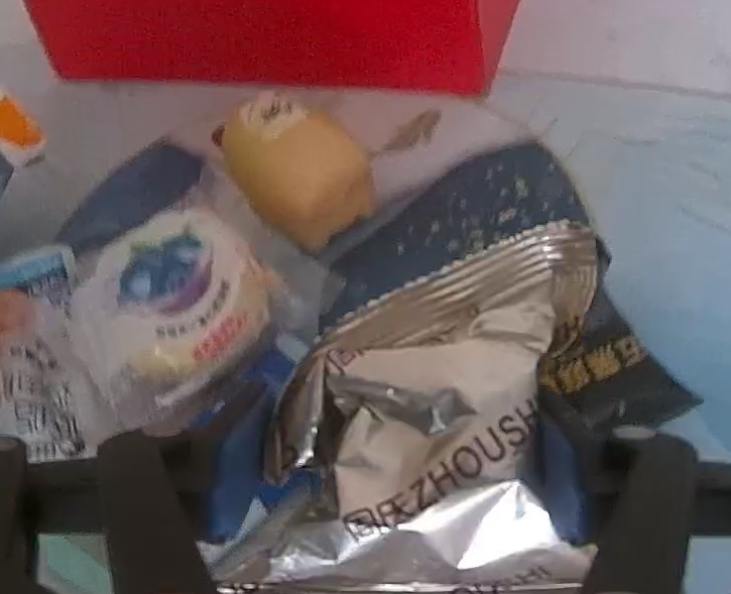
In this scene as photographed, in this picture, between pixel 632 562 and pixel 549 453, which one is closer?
pixel 632 562

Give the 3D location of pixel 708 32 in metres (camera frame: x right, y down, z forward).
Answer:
(0.189, -0.143, 0.365)

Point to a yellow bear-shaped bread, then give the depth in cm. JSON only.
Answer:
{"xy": [298, 170], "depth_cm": 28.1}

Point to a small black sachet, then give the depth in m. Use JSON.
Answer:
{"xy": [611, 362], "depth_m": 0.211}

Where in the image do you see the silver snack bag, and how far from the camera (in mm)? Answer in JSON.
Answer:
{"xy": [430, 402], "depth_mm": 129}

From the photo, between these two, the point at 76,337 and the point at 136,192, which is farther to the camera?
the point at 136,192

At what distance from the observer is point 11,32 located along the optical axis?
1.717 ft

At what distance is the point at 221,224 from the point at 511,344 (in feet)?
0.503

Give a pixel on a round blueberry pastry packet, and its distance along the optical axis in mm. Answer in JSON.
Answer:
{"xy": [177, 302], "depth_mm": 243}

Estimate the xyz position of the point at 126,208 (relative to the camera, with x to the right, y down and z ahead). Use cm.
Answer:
(-11.5, -4.1, 34.6)

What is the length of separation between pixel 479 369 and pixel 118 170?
0.947 ft

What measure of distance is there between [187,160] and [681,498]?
324 millimetres

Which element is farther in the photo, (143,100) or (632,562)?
(143,100)

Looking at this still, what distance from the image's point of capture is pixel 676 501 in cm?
7.7

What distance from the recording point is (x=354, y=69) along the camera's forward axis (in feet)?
1.199

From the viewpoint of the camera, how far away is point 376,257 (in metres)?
0.297

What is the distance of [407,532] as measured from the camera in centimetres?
11.6

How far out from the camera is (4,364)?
26.9 centimetres

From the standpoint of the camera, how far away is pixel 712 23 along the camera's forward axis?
1.212 ft

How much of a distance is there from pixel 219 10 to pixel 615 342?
0.262m

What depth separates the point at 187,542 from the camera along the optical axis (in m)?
0.072
